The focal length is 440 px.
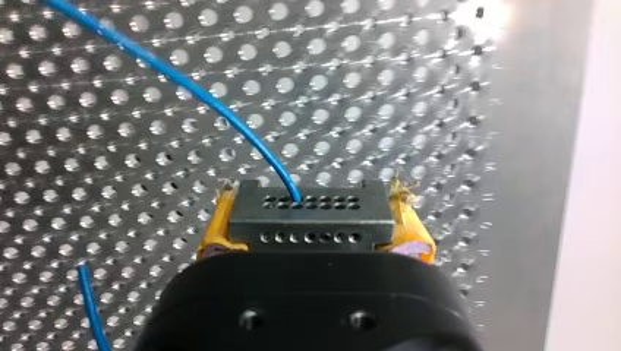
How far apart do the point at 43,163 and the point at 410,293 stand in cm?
28.2

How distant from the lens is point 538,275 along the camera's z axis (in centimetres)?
29.7

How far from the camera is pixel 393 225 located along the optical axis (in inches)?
4.53

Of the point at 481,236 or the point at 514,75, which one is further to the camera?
the point at 481,236

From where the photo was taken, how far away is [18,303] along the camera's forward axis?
321mm

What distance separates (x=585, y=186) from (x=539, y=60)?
0.302 ft

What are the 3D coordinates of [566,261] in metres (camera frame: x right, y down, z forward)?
(0.176, 0.055, 0.302)

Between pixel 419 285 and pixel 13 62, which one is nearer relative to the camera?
pixel 419 285

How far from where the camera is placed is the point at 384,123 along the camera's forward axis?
26.6 centimetres

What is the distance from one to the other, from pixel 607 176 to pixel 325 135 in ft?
0.60

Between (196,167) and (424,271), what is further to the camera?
(196,167)

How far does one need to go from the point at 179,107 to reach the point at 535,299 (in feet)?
0.88

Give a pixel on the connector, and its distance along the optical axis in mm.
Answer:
(308, 215), 118 mm

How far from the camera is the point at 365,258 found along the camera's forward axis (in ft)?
0.28

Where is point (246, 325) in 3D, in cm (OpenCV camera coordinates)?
(-1.0, 2.4, 7.3)

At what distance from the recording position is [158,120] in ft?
0.89

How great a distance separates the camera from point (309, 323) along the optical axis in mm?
71

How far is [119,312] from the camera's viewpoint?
320 mm
